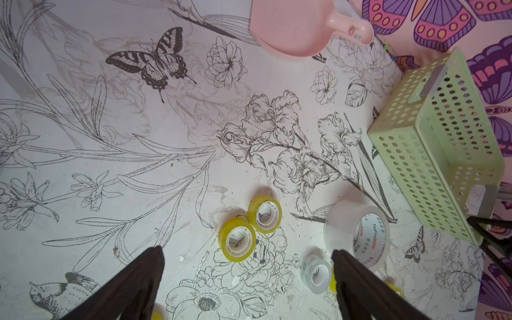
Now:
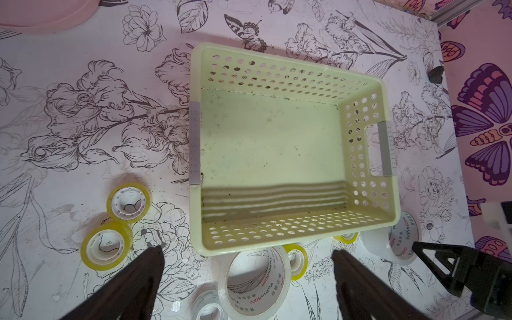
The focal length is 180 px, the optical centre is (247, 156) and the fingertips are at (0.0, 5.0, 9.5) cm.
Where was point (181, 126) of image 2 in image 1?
[315, 172]
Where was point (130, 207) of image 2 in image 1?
[262, 217]
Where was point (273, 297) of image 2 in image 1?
out of view
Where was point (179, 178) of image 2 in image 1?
[296, 213]
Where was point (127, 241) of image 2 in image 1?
[253, 246]
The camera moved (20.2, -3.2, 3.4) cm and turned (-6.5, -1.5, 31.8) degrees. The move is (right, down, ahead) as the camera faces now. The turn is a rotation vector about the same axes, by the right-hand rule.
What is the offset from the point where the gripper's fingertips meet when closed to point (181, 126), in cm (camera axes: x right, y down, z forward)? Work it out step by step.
Match in image 1: (315, 172)
Lens distortion: small
Corrected for the turn = (315, 172) rotated by (6.5, 1.5, -31.8) degrees = (313, 112)
Shift in x = 313 - 181 = 132 px
Pixels from centre = 313 - 247 = 66 px
Depth = (focal length * move right - pixels from centre * move ahead) / shift = (180 * 20.2 - 66 * 3.4) / 132 = (3636 - 224.4) / 132 = 3411.6 / 132 = 25.8 cm
Right of the camera: about -9.4 cm
Down from the camera: about -4.2 cm
From the fingertips = (right, down, depth) - fingertips = (-9.4, -4.2, 25.8) - (0.0, 5.0, 9.5) = (-9.4, -9.2, 16.3) cm
Between the fingers? no
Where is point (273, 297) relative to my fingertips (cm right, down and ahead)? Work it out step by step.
Match in image 1: out of view, so can't triangulate
Depth: about 23.8 cm
Right of the camera: about 3.6 cm
Down from the camera: about 17.5 cm
From the fingertips = (right, down, depth) - fingertips = (3.6, 17.5, 23.8) - (0.0, 5.0, 9.5) = (3.6, 12.5, 14.3) cm
Between the fingers? no
